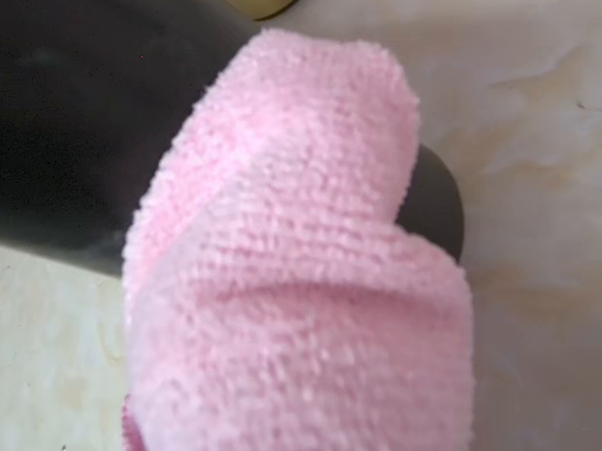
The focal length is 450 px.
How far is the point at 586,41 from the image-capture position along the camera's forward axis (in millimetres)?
148

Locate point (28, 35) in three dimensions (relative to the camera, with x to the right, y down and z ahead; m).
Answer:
(-0.040, -0.026, 0.060)

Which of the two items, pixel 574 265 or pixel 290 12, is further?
pixel 290 12

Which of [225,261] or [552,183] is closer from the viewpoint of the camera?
[225,261]

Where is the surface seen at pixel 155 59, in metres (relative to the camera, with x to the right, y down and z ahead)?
(-0.024, -0.026, 0.070)

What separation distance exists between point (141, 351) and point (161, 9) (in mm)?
52

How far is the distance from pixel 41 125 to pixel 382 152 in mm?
52

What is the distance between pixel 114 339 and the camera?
0.742ft

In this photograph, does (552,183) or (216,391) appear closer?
(216,391)

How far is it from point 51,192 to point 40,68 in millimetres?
18

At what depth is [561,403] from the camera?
135 millimetres

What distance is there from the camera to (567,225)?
0.464 ft

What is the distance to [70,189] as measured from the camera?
0.224 ft

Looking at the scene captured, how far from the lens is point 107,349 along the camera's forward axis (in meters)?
0.228

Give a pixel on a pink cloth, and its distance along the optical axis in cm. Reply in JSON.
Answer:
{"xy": [300, 309], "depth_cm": 5.7}

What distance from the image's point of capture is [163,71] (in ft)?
0.234

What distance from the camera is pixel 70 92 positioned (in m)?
0.064

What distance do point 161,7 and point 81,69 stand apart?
0.018 m
